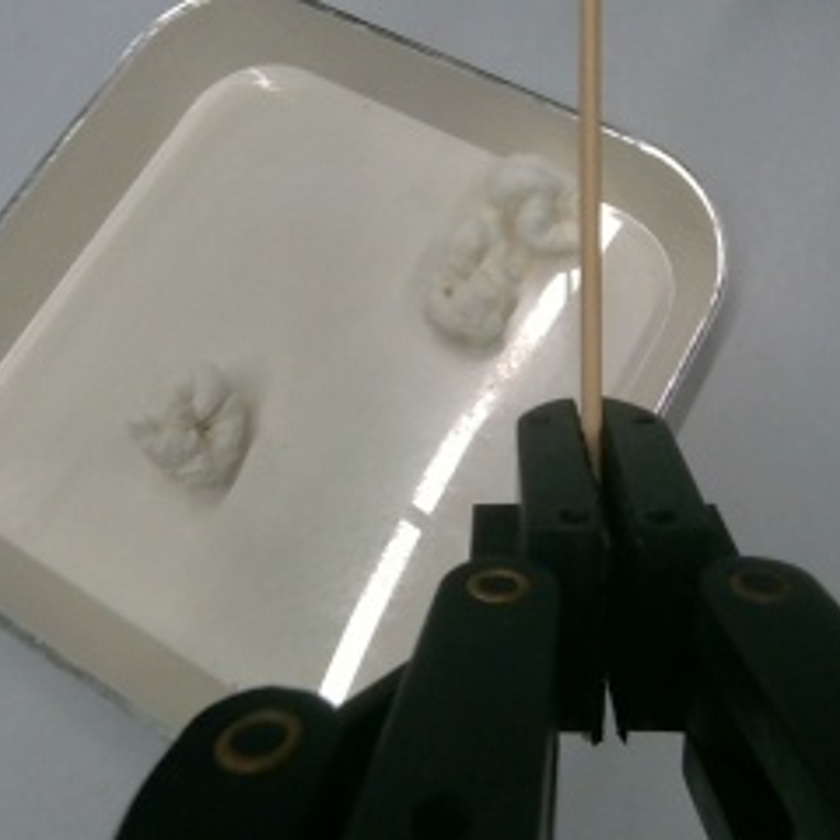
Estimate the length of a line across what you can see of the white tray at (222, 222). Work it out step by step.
Physical size ≈ 15.0 cm
Edges: (51, 653), (446, 62)
Apparent size = √((446 − 51)² + (653 − 62)²) = 711 px
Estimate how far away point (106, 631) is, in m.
0.16
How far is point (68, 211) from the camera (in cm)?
17.9
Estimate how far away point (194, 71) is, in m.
0.19
